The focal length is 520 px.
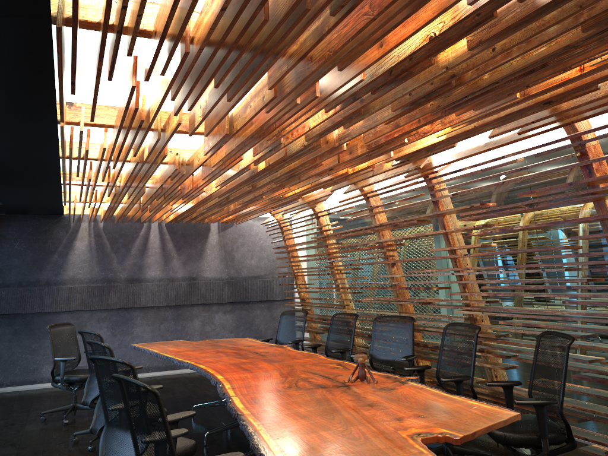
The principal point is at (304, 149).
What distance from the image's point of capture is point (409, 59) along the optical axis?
3.04 meters

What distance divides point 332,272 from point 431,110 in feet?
16.8

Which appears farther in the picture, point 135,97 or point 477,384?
point 477,384

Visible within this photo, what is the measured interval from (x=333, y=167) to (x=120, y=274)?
6.17m

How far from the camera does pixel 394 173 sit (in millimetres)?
6082

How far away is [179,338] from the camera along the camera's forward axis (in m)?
10.3

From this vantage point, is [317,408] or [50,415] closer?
[317,408]

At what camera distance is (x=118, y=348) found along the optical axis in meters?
9.86

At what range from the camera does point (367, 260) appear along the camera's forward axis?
30.5ft

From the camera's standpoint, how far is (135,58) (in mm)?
3265

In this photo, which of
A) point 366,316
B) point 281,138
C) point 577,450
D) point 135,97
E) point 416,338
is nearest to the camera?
point 135,97

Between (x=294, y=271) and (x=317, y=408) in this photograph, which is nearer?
(x=317, y=408)

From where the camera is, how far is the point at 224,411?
23.2 ft

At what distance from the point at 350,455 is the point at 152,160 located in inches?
136

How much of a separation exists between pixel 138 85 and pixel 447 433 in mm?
2959

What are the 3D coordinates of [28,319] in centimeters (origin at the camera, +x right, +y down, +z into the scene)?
(-496, 306, 938)

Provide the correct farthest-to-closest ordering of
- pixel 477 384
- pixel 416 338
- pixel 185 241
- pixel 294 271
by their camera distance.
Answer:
1. pixel 185 241
2. pixel 294 271
3. pixel 416 338
4. pixel 477 384

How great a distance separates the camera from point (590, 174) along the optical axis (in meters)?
4.14

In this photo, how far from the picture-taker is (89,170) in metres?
6.00

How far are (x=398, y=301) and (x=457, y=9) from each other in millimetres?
5013

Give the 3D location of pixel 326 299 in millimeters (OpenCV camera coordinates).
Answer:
(372, 2434, 8469)

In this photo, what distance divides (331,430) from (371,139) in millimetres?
2422

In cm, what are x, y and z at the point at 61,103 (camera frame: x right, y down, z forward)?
(-163, -31, 351)
